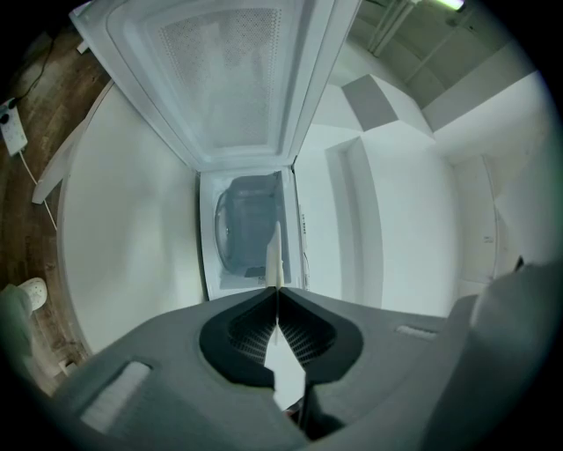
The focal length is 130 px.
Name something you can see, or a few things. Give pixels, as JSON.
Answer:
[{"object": "plate", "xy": [278, 255]}]

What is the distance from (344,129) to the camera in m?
0.56

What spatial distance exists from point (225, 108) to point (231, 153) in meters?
0.11

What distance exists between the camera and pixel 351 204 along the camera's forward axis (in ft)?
2.39

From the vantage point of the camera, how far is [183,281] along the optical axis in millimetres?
230

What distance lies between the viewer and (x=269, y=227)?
570 mm

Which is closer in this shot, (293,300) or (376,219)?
(293,300)

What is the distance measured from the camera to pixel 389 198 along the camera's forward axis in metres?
0.59

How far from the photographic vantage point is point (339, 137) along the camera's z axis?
0.62m

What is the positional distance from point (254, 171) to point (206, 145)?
132mm

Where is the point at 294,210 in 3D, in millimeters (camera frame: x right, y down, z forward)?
(33, -31, 320)

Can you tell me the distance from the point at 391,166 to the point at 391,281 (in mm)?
646

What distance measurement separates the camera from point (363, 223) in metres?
0.69

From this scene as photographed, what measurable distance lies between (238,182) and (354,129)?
64.8 centimetres

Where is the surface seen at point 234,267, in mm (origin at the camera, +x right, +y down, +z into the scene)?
(-157, 148, 426)

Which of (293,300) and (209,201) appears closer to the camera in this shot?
(293,300)

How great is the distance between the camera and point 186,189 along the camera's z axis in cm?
26.9

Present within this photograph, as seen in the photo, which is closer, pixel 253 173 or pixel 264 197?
pixel 253 173
